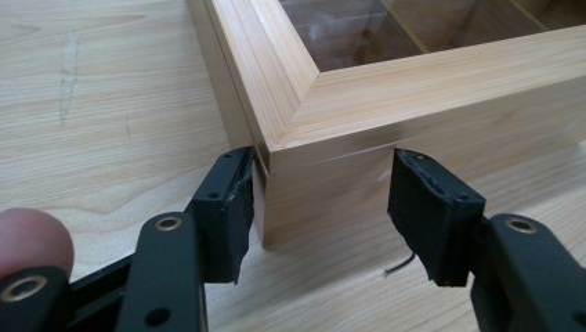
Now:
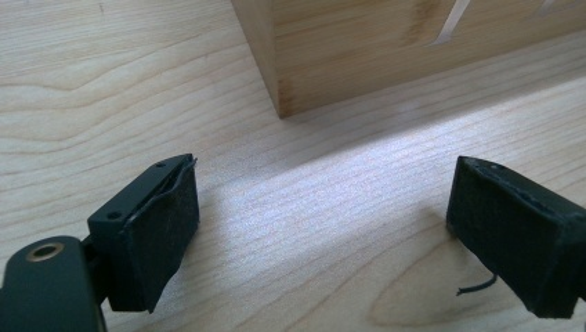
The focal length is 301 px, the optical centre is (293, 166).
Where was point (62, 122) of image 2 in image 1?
[102, 245]
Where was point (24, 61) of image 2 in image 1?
[64, 184]
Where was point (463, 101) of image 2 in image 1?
hidden
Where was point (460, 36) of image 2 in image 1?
hidden
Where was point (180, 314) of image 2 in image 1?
out of view
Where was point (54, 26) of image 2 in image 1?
[88, 149]
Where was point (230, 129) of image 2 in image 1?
hidden
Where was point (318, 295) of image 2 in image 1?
out of view
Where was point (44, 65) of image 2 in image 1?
[82, 188]
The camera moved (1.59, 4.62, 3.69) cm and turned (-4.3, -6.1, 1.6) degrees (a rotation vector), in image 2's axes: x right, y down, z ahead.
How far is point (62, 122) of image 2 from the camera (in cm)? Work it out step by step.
Same point in image 1: (102, 245)
Lens distortion: small
With the camera's turn undone = (102, 245) rotated by (4.3, 6.1, -1.6) degrees = (149, 222)
Disparity in y = 222 - 122 = 100 px
Pixels from centre = 222 - 166 = 56 px
Depth = (focal length · move down - pixels from centre · move ahead) / disparity = (301 · 4.62 - 56 · 3.69) / 100 = (1390.62 - 206.64) / 100 = 1183.98 / 100 = 11.8 cm
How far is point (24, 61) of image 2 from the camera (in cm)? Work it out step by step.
Same point in image 1: (64, 184)
Lens distortion: small
With the camera's turn undone = (64, 184) rotated by (4.3, 6.1, -1.6) degrees = (112, 166)
Disparity in y = 166 - 61 = 105 px
Pixels from centre = 166 - 166 = 0 px
Depth = (focal length · move down - pixels from centre · move ahead) / disparity = (301 · 4.62 - 0 · 3.69) / 105 = (1390.62 - 0) / 105 = 1390.62 / 105 = 13.2 cm
